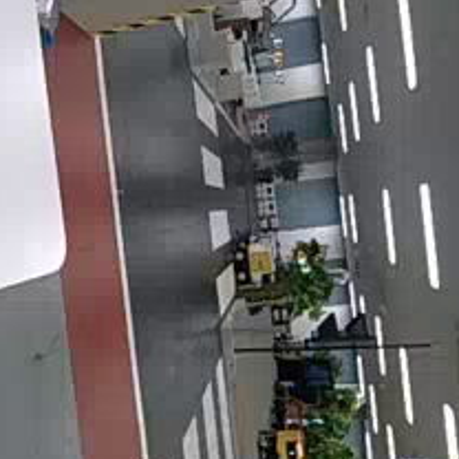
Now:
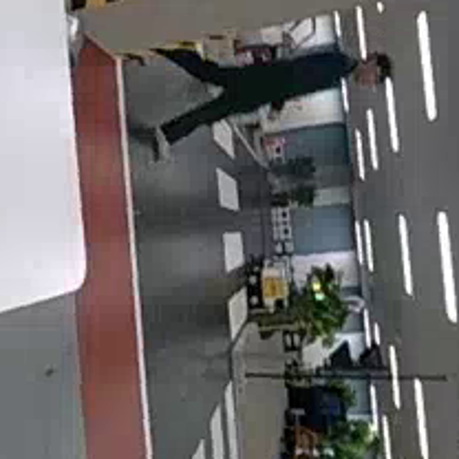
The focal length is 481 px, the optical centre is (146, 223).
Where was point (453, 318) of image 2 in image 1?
[435, 285]
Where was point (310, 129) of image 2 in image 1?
[292, 103]
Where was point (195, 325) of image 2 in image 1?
[183, 303]
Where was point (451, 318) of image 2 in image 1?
[433, 286]
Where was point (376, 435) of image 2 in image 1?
[363, 403]
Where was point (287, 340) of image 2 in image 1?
[276, 315]
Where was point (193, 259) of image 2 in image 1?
[178, 239]
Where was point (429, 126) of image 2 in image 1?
[410, 97]
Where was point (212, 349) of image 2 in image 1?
[200, 326]
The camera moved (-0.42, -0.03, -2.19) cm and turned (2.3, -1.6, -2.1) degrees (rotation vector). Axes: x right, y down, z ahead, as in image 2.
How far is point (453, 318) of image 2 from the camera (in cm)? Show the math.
Match in image 1: (435, 285)
Lens distortion: small
Without the rotation = (435, 285) rotated by (-2.3, 1.6, 2.1) degrees = (453, 317)
Disparity in y = 317 - 318 = -1 px, too small to triangulate
Estimated depth ≈ 573.6 cm
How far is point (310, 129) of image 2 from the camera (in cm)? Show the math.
Match in image 1: (292, 103)
Lens distortion: small
Without the rotation = (292, 103) rotated by (-2.3, 1.6, 2.1) degrees = (309, 128)
Disparity in x = 309 - 310 = -1 px, too small to triangulate
Estimated depth ≈ 1081.2 cm
